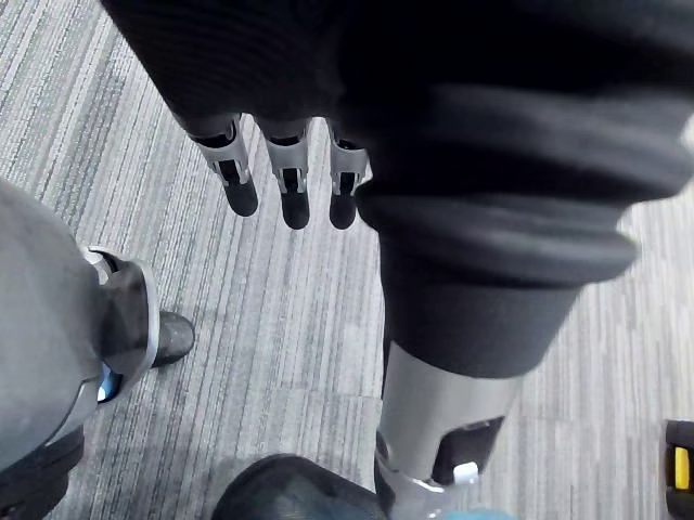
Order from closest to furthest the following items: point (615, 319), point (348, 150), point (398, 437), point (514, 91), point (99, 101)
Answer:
point (514, 91)
point (398, 437)
point (348, 150)
point (99, 101)
point (615, 319)

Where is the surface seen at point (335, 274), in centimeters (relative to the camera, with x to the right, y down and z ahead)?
(-3.3, 0.7, 50.7)

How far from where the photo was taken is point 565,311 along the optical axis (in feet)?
0.213

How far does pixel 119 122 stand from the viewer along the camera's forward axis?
1.305 ft

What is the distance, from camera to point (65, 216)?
1.173 ft

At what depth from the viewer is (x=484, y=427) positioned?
0.251ft

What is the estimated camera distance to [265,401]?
429mm

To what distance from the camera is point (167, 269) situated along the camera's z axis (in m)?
0.396

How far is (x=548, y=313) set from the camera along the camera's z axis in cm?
6.3

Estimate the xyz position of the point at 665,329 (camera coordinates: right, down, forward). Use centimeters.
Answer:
(109.2, 21.0, 114.9)

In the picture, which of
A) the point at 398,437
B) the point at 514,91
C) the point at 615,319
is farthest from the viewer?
the point at 615,319

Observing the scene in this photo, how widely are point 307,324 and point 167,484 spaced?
0.794ft

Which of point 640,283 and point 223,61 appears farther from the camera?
point 640,283

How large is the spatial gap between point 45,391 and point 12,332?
23mm

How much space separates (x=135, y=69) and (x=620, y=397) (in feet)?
4.217

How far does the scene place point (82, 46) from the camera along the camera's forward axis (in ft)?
1.289

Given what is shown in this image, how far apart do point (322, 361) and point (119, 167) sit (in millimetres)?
356

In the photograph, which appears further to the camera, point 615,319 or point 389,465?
point 615,319

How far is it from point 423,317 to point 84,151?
477 millimetres

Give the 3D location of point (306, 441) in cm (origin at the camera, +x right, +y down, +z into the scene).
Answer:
(-6.9, 23.3, 44.5)

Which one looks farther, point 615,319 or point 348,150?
point 615,319

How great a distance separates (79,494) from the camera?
33.5cm

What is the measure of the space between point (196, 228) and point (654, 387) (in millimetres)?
1374
